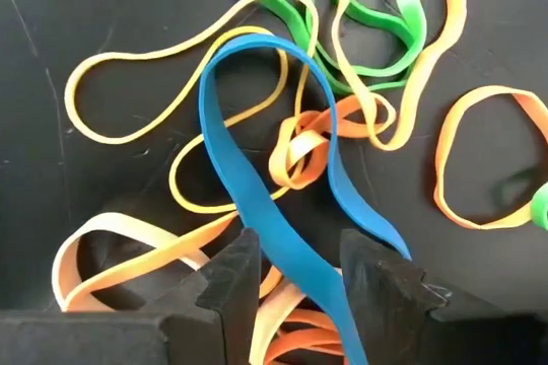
Cam view up-or-down from the tool axis for the strap at column 531, row 104 ... up
the strap at column 531, row 104 sideways distance from gripper (mm; positive means right) ... 91
the strap at column 531, row 104 distance along gripper axis (mm) ... 34
